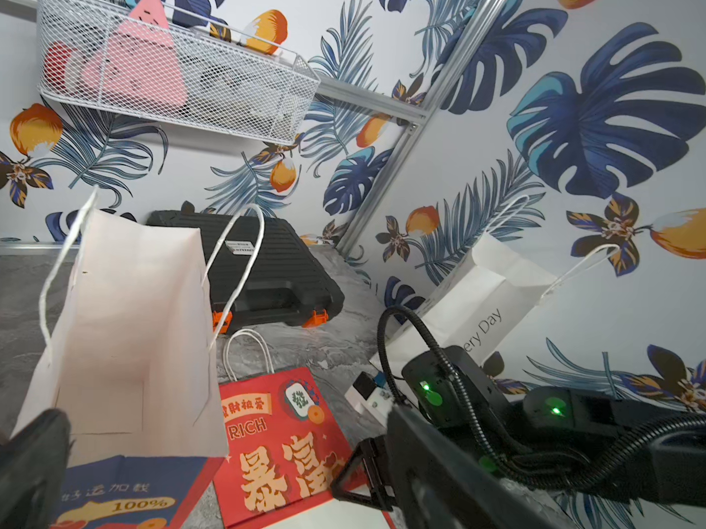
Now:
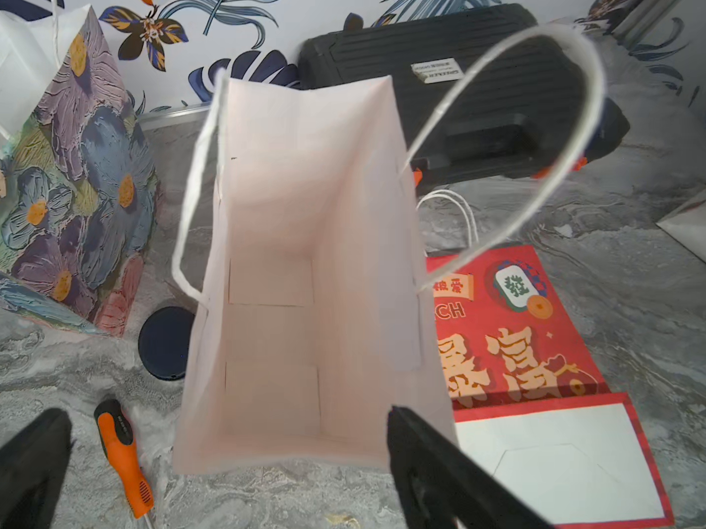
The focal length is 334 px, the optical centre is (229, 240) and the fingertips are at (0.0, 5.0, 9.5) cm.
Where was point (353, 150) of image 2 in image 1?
[179, 277]
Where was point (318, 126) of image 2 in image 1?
[154, 253]
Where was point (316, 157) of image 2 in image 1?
[152, 279]
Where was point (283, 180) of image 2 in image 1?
[124, 296]
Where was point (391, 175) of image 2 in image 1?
[200, 292]
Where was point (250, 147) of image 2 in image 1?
[100, 264]
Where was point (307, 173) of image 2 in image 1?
[145, 292]
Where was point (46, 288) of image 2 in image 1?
out of view
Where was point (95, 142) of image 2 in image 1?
out of view
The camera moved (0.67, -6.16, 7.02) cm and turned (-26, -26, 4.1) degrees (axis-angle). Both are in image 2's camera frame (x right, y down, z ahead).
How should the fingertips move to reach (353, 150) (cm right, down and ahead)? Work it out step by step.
Match in image 1: (179, 277)
Lens distortion: small, but non-square pixels can throw off triangulation
Depth by eye ≈ 27.3 cm
Right of the camera ≈ 10.2 cm
Down from the camera ≈ -6.9 cm
Offset = (right, down, depth) − fingertips = (10.2, -6.9, 27.3) − (0.0, 5.0, 9.5) = (10.2, -11.9, 17.8) cm
Would the fingertips close on that exact spot? no
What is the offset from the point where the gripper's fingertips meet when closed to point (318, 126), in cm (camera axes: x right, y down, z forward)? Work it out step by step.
Match in image 1: (154, 253)
Lens distortion: small, but non-square pixels can throw off triangulation
Depth by eye ≈ 25.3 cm
Right of the camera ≈ 6.8 cm
Down from the camera ≈ -8.1 cm
Offset = (right, down, depth) − fingertips = (6.8, -8.1, 25.3) − (0.0, 5.0, 9.5) = (6.8, -13.1, 15.8) cm
Would the fingertips close on that exact spot? no
